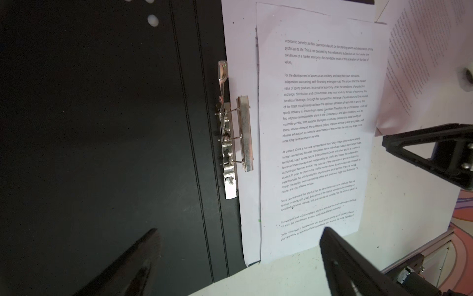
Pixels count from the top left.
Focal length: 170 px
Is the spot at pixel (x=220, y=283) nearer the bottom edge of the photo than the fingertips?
Yes.
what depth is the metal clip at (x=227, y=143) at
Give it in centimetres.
The scene depth at the metal clip at (x=227, y=143) is 17.3 cm.
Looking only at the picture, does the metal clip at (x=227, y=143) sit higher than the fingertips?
Yes.
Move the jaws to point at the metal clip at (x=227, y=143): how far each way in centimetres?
The alignment correction needed for the metal clip at (x=227, y=143) in the gripper's own frame is 0.9 cm left and 1.2 cm up.
